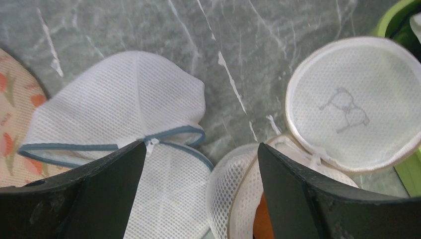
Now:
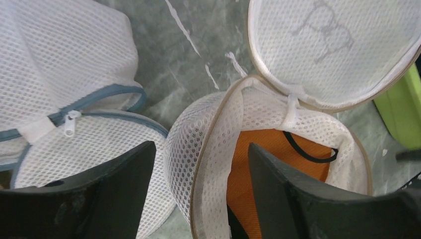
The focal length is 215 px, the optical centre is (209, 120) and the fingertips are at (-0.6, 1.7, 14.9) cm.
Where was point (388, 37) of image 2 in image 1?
[398, 121]
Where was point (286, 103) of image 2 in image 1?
[310, 159]
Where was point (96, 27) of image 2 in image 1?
[183, 87]
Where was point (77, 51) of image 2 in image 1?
[167, 100]
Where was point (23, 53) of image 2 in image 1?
[135, 97]
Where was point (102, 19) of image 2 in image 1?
[188, 83]
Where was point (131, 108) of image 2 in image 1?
[191, 144]
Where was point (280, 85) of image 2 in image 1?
[307, 145]
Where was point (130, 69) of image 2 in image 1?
[199, 117]
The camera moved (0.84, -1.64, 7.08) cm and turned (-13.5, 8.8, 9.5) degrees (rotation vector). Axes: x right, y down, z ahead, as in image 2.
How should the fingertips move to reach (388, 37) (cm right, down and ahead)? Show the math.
In image 1: (398, 121)
Lens distortion: small
Corrected for the turn = (398, 121) rotated by (13.5, -8.8, -9.5) degrees = (346, 46)
Shift in x = 346 - 388 = -42 px
Pixels from centre = 346 - 209 = 137 px
Depth = (focal length * move right - pixels from centre * move ahead) / shift = (215 * 0.84 - 137 * 7.08) / (-42) = (180.6 - 969.96) / (-42) = -789.36 / (-42) = 18.8 cm
Right of the camera ≈ 15.9 cm
Down from the camera ≈ -7.4 cm
Offset = (right, down, depth) - fingertips = (15.9, -7.4, 18.8) - (-0.6, 1.7, 14.9) = (16.5, -9.1, 3.9) cm
Would the fingertips close on that exact spot? no
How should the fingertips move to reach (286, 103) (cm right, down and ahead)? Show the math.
In image 1: (310, 159)
Lens distortion: small
Corrected for the turn = (310, 159) rotated by (13.5, -8.8, -9.5) degrees = (272, 94)
Shift in x = 272 - 286 = -14 px
Pixels from centre = 272 - 209 = 63 px
Depth = (focal length * move right - pixels from centre * move ahead) / shift = (215 * 0.84 - 63 * 7.08) / (-14) = (180.6 - 446.04) / (-14) = -265.44 / (-14) = 19.0 cm
Right of the camera = (x - centre x) * depth / focal length = (286 - 209) * 19.0 / 215 = 6.8 cm
Down from the camera = (y - centre y) * depth / focal length = (103 - 120) * 19.0 / 215 = -1.5 cm
Offset = (right, down, depth) - fingertips = (6.8, -1.5, 19.0) - (-0.6, 1.7, 14.9) = (7.4, -3.2, 4.1) cm
Would the fingertips close on that exact spot? no
